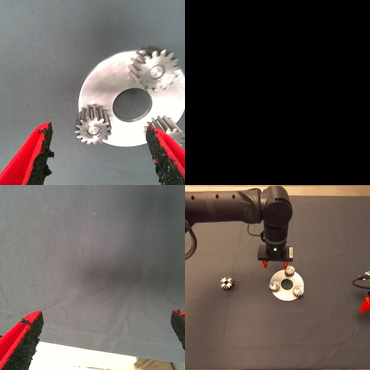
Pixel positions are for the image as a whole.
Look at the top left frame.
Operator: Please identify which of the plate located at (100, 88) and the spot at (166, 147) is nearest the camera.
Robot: spot at (166, 147)
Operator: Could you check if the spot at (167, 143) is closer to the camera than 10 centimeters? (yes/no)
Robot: Yes
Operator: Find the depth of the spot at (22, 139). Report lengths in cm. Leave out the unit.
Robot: 21.9
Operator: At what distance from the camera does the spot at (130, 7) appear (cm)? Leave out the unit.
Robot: 15.3
